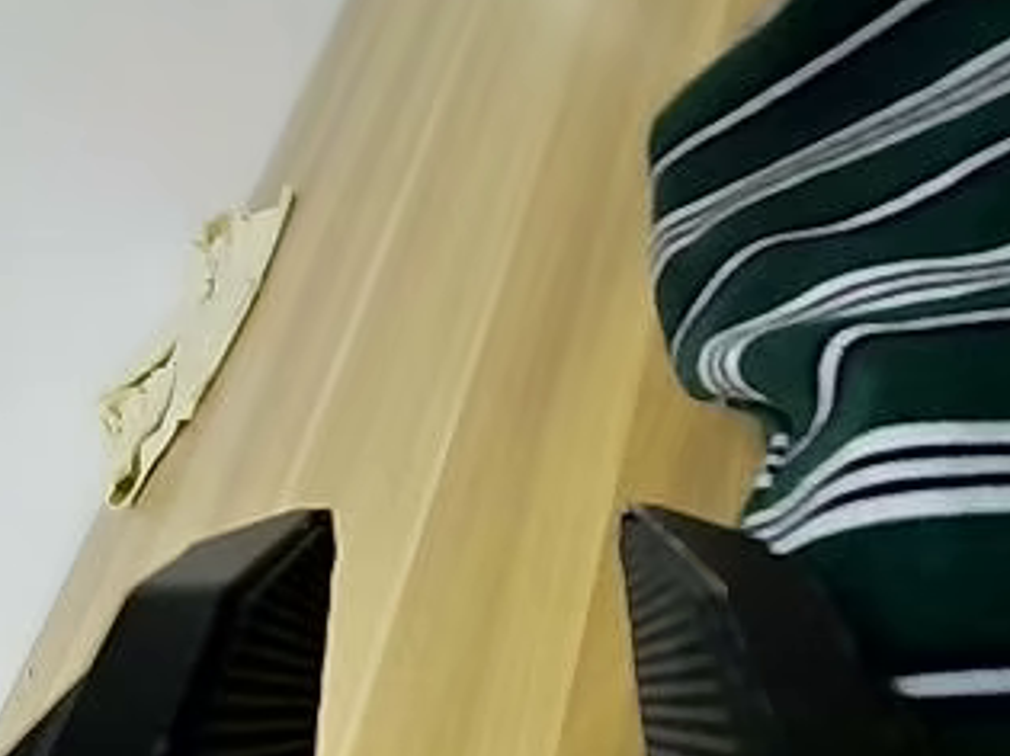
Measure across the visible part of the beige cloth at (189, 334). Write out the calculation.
True size ≈ 21.0 cm
Opposite edges: (110, 468), (264, 210)
Size in the image = sqrt((264 - 110)^2 + (468 - 210)^2) = 300 px
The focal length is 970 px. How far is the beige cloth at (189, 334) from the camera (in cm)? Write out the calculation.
Distance = focal length * true size / size in the image = 970 * 21.0 / 300 = 67.9 cm
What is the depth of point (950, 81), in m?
0.159
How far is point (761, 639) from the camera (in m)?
0.071
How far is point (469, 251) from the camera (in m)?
0.328
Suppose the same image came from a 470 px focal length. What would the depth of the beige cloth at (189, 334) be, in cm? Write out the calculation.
Distance = focal length * true size / size in the image = 470 * 21.0 / 300 = 32.9 cm
